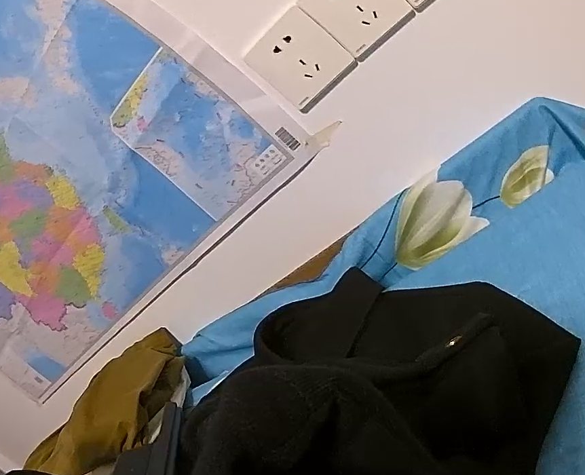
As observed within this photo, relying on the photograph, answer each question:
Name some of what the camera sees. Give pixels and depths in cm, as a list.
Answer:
- coat (439, 384): 21.5 cm
- map (66, 160): 50.3 cm

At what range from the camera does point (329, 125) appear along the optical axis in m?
0.439

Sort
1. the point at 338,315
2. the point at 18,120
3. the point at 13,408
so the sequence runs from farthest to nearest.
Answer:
the point at 13,408 > the point at 18,120 > the point at 338,315

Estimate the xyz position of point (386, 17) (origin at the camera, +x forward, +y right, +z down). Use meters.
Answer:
(0.376, 0.104, -0.224)

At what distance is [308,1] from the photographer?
1.236 ft

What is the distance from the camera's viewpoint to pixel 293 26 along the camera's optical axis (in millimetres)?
392

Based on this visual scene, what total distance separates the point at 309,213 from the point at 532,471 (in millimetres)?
370

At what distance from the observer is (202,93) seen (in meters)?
0.440

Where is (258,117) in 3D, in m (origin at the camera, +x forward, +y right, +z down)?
(0.446, -0.032, -0.133)

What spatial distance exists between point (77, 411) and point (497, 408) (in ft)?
1.851

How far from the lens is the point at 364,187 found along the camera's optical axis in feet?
1.524

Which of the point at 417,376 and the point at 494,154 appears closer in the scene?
the point at 417,376

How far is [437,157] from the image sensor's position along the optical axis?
434mm

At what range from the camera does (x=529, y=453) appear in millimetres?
174

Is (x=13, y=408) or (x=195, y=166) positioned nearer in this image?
(x=195, y=166)

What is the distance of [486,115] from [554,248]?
183mm

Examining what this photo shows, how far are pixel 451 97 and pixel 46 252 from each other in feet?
2.033

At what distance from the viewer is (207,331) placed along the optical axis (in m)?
0.614
